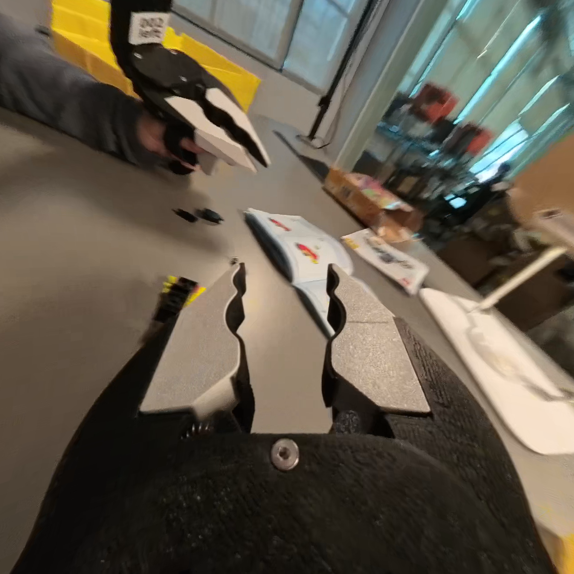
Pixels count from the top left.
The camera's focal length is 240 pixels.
the assembly at (178,295) or the booklet at (298,245) nearer camera:
The assembly.
distance camera to the spot at (340,212):
48.2 centimeters.
camera range to the spot at (45,184):
22.0 centimeters.
the spot at (233,374) z-depth:
7.1 centimeters.
depth at the spot at (450,265):
254.1 centimeters.
the spot at (446,343) range from camera:
31.4 centimeters.
